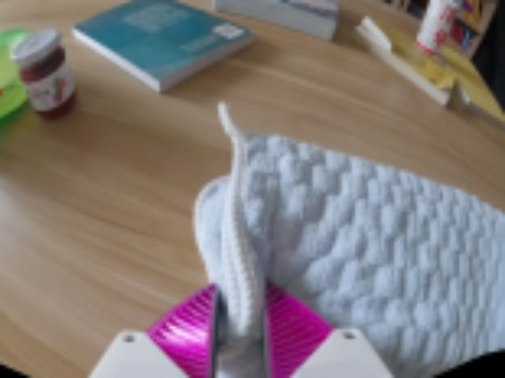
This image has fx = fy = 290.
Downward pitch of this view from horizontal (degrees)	57
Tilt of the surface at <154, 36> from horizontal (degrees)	0
